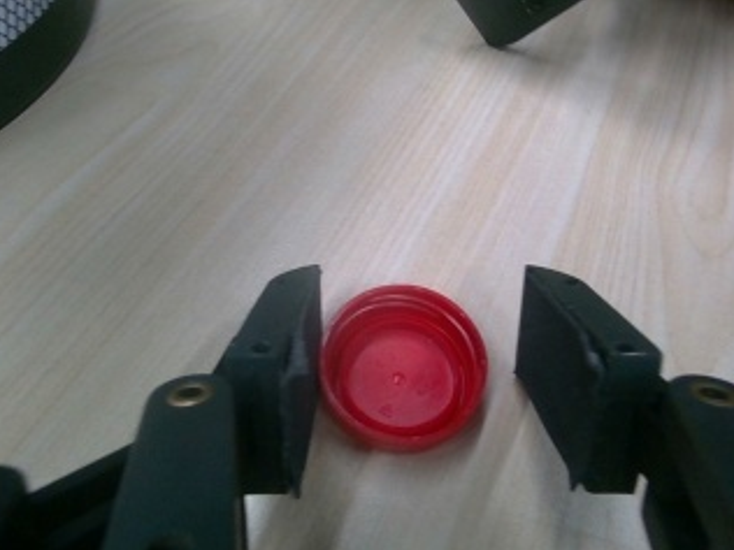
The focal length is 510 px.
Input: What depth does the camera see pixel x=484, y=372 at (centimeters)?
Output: Approx. 10.5 cm.
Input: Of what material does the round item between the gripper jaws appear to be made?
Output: It appears to be made of plastic.
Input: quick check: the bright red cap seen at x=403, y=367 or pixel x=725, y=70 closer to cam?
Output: The bright red cap seen at x=403, y=367.
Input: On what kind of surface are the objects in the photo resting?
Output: A light wood-grain surface
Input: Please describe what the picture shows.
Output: A round red cap lies open side up on a pale wood-grain surface between two dark gripper jaws, with parts of other dark objects visible at the top.
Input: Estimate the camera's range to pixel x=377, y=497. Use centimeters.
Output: Approx. 9.6 cm.
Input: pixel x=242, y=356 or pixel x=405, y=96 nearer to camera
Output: Pixel x=242, y=356.
